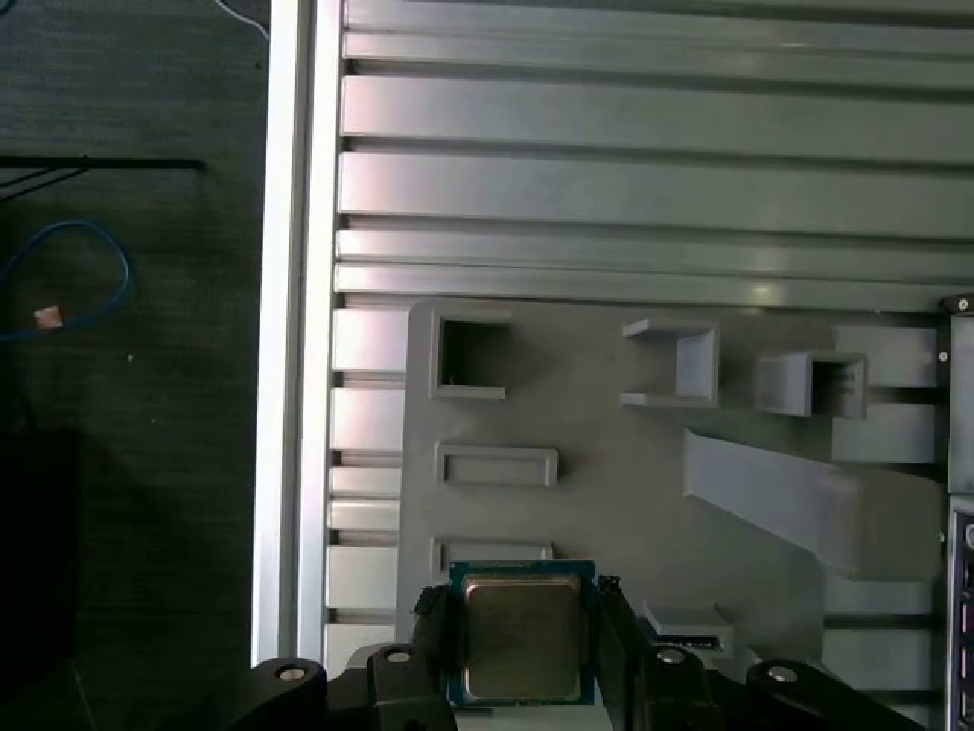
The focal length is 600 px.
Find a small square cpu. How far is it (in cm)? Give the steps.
Position in the image: (525, 609)
Edge pixels: (460, 632), (588, 632)
Apparent size = 588 - 460 = 128 px
Actual size ≈ 3.1 cm
Depth = focal length · actual size / apparent size = 600 · 3.1 / 128 = 14.5 cm
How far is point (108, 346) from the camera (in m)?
1.137
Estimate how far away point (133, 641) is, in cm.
112.9
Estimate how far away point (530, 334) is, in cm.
30.1
